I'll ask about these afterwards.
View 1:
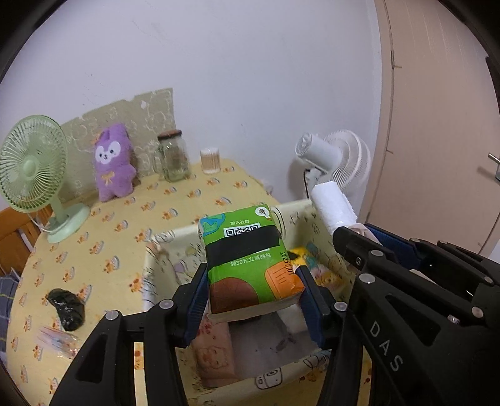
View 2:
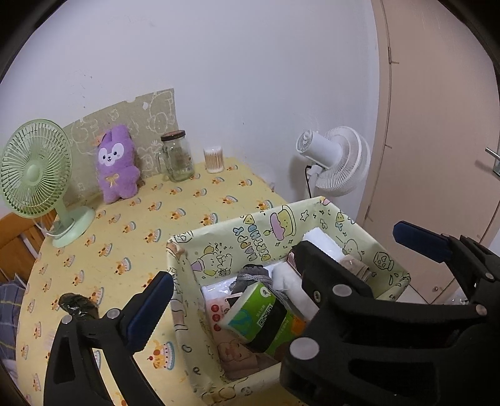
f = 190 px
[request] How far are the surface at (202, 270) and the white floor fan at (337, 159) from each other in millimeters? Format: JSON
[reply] {"estimate_mm": 622}
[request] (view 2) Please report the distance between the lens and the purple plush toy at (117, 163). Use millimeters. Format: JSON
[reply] {"estimate_mm": 420}
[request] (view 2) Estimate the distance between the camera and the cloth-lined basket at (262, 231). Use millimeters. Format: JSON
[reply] {"estimate_mm": 218}
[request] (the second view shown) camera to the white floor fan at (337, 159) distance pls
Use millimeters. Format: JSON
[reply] {"estimate_mm": 631}
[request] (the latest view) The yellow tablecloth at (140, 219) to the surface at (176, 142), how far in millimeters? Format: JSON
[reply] {"estimate_mm": 225}
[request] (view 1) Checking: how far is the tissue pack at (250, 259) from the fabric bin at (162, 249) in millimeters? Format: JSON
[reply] {"estimate_mm": 110}
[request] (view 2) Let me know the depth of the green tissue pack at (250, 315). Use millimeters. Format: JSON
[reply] {"estimate_mm": 148}
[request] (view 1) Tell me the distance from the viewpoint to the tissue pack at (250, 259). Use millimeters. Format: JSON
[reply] {"estimate_mm": 103}
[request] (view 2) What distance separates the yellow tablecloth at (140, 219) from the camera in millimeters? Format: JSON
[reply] {"estimate_mm": 385}
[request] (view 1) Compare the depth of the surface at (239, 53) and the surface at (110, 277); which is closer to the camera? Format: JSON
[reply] {"estimate": "surface at (110, 277)"}
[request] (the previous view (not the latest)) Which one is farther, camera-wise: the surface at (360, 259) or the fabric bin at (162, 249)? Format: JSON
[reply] {"estimate": "fabric bin at (162, 249)"}
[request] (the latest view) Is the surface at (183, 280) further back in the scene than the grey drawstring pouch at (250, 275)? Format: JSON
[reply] {"estimate": false}
